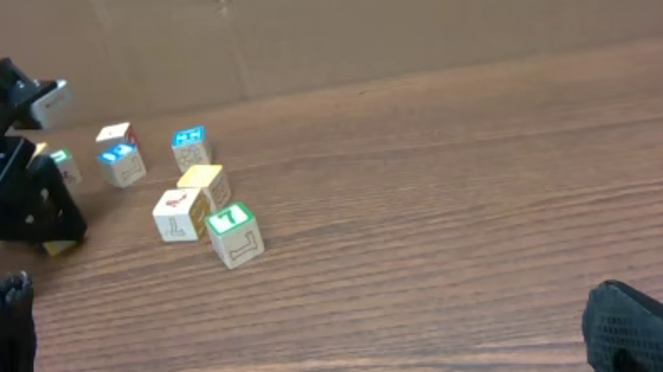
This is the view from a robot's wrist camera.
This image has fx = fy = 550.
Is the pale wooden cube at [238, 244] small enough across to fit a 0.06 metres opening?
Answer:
yep
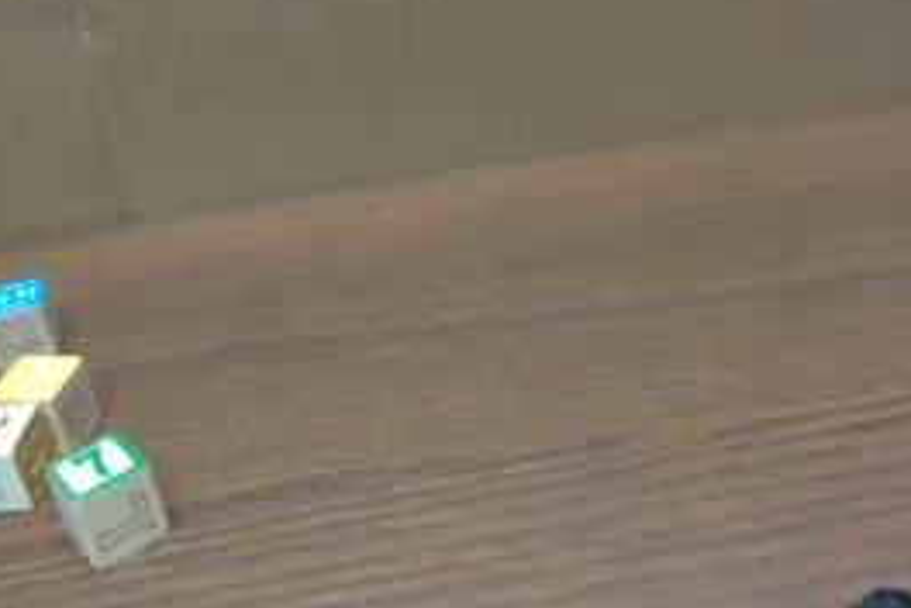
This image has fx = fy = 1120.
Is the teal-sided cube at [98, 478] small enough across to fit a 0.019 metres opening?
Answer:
nope
